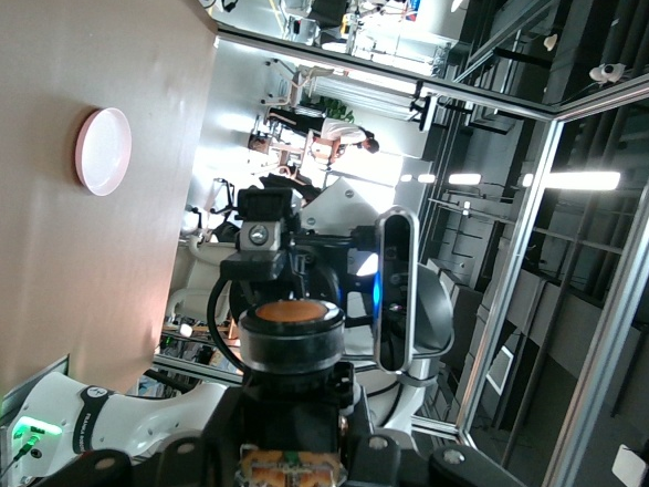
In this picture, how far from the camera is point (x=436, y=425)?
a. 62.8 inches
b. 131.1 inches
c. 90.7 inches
a.
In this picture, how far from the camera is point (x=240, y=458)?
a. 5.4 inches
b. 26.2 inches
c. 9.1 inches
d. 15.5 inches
a.
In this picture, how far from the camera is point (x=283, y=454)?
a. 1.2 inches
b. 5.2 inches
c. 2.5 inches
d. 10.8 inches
b.
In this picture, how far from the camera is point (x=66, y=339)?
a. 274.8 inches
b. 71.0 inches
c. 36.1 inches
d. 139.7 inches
c.
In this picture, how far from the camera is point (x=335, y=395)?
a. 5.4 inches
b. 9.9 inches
a.
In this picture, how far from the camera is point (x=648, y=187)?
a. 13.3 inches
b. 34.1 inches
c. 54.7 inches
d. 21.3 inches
b.
